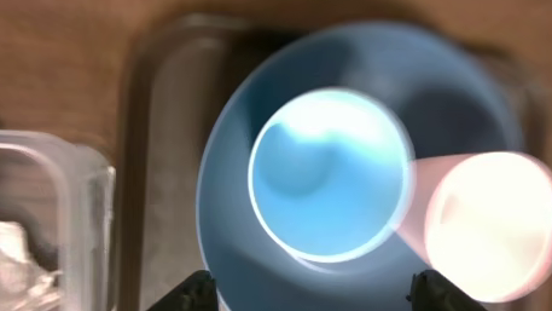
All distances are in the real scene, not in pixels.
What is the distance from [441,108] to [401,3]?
80mm

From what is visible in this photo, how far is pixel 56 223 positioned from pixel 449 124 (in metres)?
0.25

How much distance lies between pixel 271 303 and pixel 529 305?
220 millimetres

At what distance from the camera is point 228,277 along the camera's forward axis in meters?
0.22

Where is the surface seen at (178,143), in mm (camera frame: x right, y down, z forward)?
(-60, -8, 249)

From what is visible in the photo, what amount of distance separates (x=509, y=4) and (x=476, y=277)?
21.4 centimetres

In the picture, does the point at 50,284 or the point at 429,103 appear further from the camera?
the point at 429,103

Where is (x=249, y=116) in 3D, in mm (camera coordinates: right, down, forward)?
(-14, -22, 223)

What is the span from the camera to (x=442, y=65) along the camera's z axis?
0.23 metres

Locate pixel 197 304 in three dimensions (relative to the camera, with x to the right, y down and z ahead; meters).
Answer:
(-0.016, 0.030, 0.081)

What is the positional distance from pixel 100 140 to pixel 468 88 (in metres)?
0.23

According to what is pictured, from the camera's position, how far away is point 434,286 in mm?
80

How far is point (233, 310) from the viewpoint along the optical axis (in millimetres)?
212

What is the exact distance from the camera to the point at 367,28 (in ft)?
0.69

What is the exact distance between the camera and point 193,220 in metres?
0.25

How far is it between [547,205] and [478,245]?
4.3 centimetres

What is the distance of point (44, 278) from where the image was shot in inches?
8.95

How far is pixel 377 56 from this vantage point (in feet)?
0.78

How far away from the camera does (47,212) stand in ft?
0.78

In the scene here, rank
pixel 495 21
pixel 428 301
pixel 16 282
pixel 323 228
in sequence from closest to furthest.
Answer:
pixel 428 301 < pixel 323 228 < pixel 16 282 < pixel 495 21

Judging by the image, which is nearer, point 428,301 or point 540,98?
point 428,301

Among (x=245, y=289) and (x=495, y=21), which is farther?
(x=495, y=21)

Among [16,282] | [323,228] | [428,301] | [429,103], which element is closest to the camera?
[428,301]
